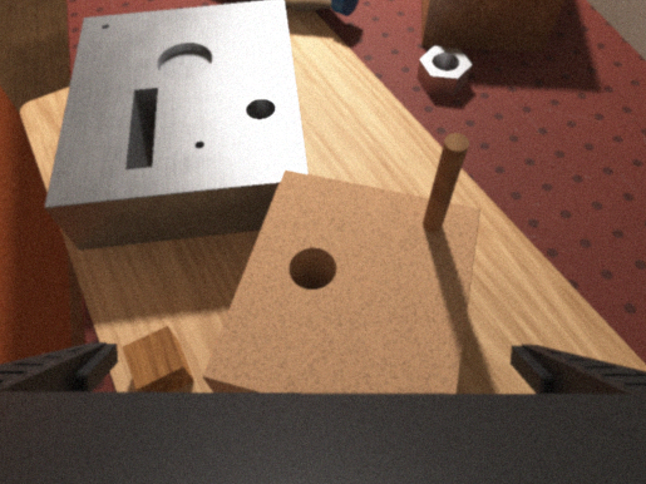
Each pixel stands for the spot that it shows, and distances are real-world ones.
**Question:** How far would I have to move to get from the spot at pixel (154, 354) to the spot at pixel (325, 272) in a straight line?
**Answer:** 11 centimeters.

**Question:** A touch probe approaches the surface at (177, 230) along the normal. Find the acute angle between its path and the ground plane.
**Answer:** 0°.

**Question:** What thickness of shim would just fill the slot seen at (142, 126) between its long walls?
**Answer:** 2 centimeters.

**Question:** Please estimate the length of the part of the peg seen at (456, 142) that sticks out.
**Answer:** 7 centimeters.

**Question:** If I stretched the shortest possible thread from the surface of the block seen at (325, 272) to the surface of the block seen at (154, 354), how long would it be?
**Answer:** 3 centimeters.

